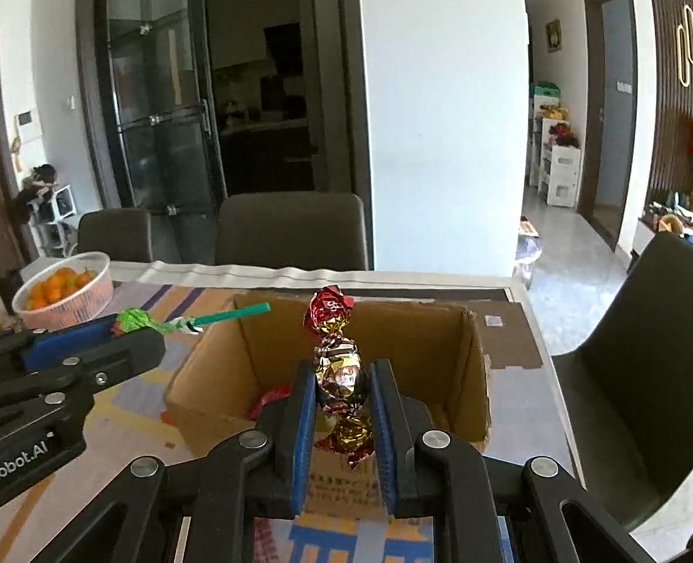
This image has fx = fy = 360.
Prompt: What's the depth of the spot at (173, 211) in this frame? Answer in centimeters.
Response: ~180.1 cm.

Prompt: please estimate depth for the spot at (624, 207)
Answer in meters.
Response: ~2.016 m.

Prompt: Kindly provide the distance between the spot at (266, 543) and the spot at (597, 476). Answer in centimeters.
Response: ~57.1 cm.

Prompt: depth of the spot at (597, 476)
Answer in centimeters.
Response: ~46.2 cm.

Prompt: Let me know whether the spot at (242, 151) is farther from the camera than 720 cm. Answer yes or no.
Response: No.

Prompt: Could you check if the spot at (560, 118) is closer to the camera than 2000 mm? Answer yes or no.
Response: No.

